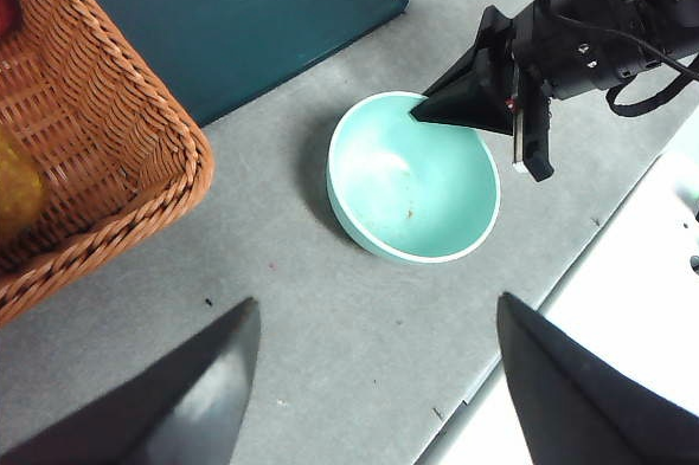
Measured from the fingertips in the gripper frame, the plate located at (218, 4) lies 12.4 centimeters left, 5.4 centimeters up and 32.4 centimeters forward.
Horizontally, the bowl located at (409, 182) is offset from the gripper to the right.
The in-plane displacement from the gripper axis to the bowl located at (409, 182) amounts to 2.0 centimeters right and 7.2 centimeters down.
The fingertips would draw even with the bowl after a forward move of 27.7 centimeters.
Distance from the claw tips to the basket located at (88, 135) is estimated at 27.5 centimeters.
